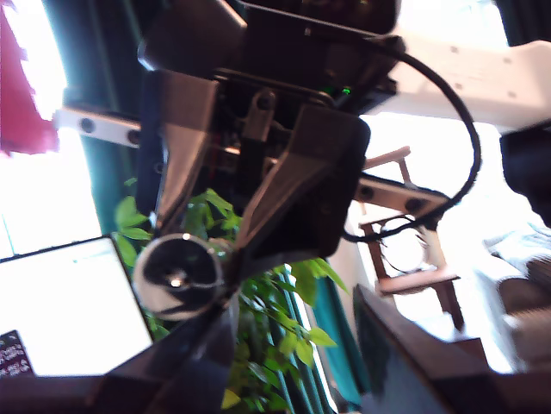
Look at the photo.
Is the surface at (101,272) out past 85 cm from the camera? no
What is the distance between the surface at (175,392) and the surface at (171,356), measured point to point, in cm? about 0.8 cm
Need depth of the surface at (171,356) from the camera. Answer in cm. about 8.7 cm
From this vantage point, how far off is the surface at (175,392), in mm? about 81 mm
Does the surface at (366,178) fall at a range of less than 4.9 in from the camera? no
